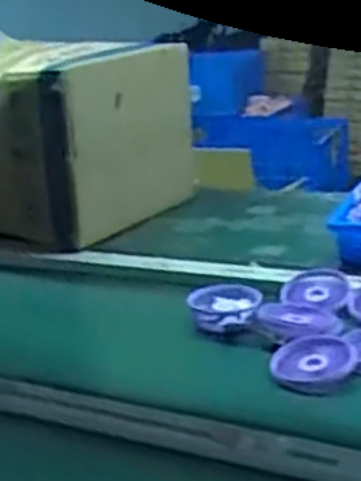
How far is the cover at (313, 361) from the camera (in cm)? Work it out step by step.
Edge pixels: (268, 363), (358, 363)
True size ~ 9.8 cm
Size in the image = 358 - 268 = 90 px
Focal length ~ 820 px
Depth = focal length * true size / size in the image = 820 * 9.8 / 90 = 89.3 cm
